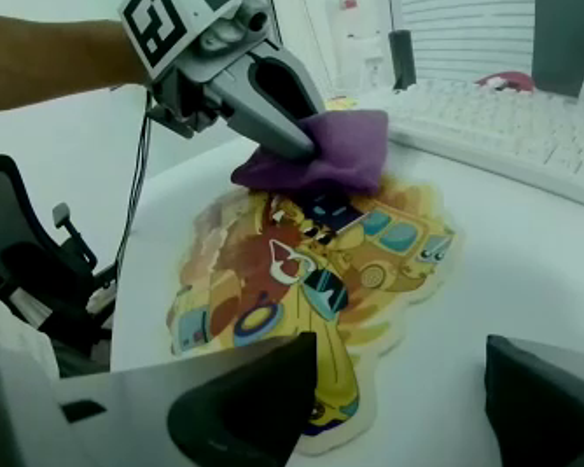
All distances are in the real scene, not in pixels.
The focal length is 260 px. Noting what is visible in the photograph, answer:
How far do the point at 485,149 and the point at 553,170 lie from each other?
0.06m

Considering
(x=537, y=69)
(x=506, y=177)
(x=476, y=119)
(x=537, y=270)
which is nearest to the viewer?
(x=537, y=270)

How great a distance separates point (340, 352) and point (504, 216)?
0.13m

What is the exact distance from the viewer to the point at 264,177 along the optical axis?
0.25 metres

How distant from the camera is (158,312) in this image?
18.7 cm

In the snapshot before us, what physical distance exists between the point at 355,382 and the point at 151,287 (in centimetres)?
17.2

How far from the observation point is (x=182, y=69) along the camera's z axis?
6.91 inches

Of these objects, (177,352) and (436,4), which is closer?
(177,352)

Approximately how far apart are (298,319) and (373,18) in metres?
1.83

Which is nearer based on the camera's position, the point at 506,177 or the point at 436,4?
the point at 506,177

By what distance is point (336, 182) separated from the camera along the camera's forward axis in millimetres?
207

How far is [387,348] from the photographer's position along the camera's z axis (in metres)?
0.11

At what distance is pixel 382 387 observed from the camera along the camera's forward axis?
0.10 m

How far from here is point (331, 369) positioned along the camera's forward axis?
0.11 metres

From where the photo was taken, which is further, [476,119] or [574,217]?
[476,119]

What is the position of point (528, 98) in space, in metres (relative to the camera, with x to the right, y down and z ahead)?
(0.228, -0.138, 0.172)

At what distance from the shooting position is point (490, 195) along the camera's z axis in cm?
15.3

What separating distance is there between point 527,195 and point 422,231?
8.9 cm

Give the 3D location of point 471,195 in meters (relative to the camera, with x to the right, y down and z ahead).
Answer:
(0.129, -0.027, 0.161)

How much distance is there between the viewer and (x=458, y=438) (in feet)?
0.23

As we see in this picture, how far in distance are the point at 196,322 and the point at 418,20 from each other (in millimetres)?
666

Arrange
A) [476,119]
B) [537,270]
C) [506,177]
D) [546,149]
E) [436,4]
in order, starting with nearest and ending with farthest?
[537,270], [546,149], [506,177], [476,119], [436,4]

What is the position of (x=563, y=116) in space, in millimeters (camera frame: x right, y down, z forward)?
(231, -104, 135)
